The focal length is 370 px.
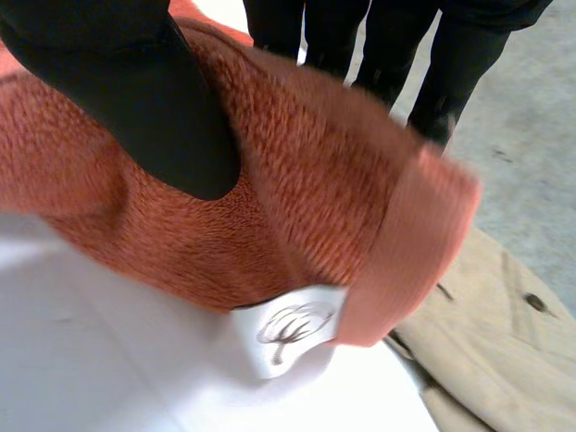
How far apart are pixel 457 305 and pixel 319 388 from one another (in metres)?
0.116

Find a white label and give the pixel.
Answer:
(285,330)

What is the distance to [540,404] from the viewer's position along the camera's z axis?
206mm

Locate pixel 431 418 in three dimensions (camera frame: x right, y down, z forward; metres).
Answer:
(0.082, 0.116, 0.210)

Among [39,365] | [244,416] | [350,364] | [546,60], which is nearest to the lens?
[39,365]

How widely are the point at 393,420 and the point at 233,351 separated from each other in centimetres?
9.9

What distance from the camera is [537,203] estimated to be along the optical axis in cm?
52.1

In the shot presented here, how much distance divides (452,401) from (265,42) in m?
0.215

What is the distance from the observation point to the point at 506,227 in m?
0.548

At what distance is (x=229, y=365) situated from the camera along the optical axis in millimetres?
156

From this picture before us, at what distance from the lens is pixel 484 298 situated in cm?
26.1

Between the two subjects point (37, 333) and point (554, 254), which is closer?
point (37, 333)

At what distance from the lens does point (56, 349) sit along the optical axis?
0.413ft

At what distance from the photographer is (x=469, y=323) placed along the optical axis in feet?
0.750

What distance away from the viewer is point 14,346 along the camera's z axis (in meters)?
0.121

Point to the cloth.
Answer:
[304, 197]

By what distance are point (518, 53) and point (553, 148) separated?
0.137 metres

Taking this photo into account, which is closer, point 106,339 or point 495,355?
point 106,339

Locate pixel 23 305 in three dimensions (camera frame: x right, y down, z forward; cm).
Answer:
(-9.5, 3.2, 12.8)
